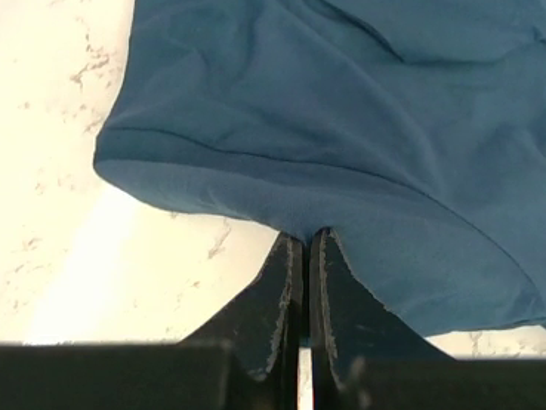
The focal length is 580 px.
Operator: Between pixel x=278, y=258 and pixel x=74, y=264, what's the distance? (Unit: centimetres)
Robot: 23.8 centimeters
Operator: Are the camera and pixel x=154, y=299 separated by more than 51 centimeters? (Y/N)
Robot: N
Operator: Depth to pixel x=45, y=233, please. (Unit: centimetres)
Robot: 32.8 centimeters
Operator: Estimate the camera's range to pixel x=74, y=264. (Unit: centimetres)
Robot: 33.0 centimeters
